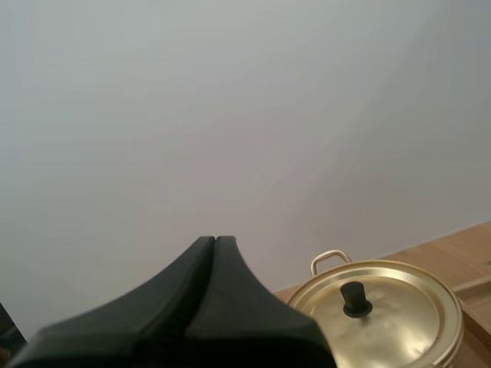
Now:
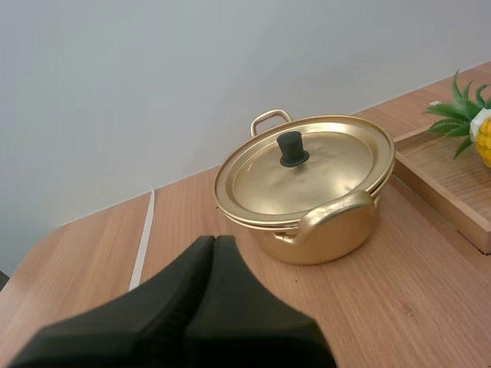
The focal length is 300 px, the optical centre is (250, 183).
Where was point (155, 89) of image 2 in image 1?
[225, 222]
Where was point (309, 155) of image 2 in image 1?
[372, 306]
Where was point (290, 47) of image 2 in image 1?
[345, 190]
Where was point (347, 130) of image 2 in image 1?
[408, 280]
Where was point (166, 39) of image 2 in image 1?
[239, 183]
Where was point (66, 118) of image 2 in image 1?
[148, 243]
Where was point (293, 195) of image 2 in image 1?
[360, 351]
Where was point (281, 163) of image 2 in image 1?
[345, 312]
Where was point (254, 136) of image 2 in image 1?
[314, 275]
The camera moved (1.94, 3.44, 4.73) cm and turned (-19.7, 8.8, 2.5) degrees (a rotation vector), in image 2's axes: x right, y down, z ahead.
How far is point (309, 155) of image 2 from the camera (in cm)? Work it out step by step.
Match in image 1: (372, 306)
Lens distortion: small
Corrected for the turn = (372, 306) rotated by (19.7, -8.8, -2.5) degrees = (317, 190)
Disparity in y = 190 - 155 = 35 px
Pixels from centre = 190 - 183 = 7 px
Depth = (focal length · move down - pixels from centre · move ahead) / disparity = (300 · 3.44 - 7 · 4.73) / 35 = (1032 - 33.11) / 35 = 998.89 / 35 = 28.5 cm
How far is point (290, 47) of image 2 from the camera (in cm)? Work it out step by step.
Match in image 1: (345, 190)
Lens distortion: small
Corrected for the turn = (345, 190) rotated by (19.7, -8.8, -2.5) degrees = (298, 82)
Disparity in y = 82 - 47 = 35 px
Pixels from centre = 82 - 183 = -101 px
Depth = (focal length · move down - pixels from centre · move ahead) / disparity = (300 · 3.44 - (-101) · 4.73) / 35 = (1032 - (-477.73)) / 35 = 1509.73 / 35 = 43.1 cm
